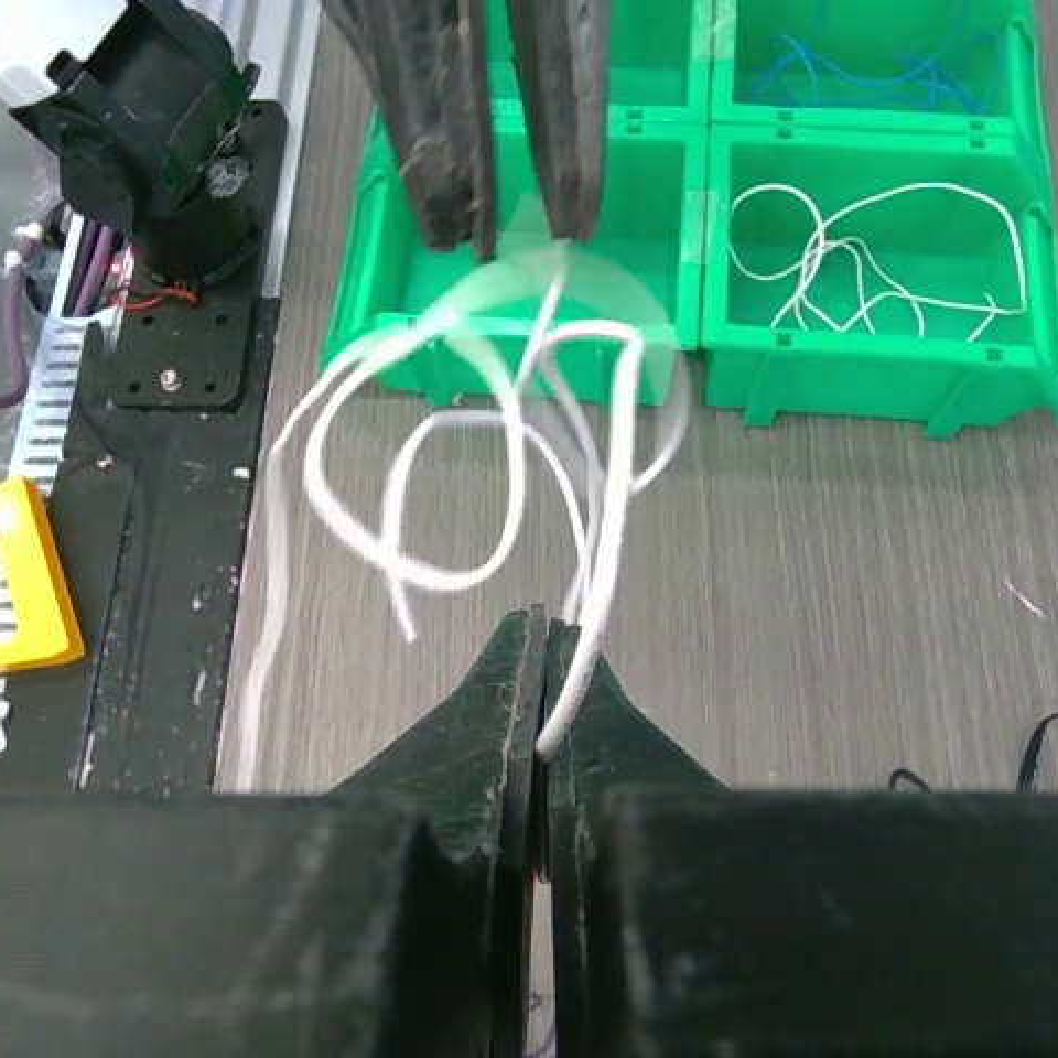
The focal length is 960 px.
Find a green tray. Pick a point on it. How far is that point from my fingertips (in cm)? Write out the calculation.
Where the fingertips would meet: at (543, 640), depth: about 14.9 cm
Green tray: at (931, 380), depth: about 42.4 cm
Ahead = object depth - fingertip depth = 42.4 - 14.9 = 27.5 cm
Right of the fingertips: about 16.7 cm
Down from the fingertips: about -8.5 cm
Straight-line distance = sqrt(ahead^2 + right^2 + down^2) = sqrt(27.5^2 + 16.7^2 + (-8.5)^2) = 33.3 cm
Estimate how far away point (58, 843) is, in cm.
3.3
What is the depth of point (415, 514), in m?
0.473
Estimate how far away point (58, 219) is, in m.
0.539
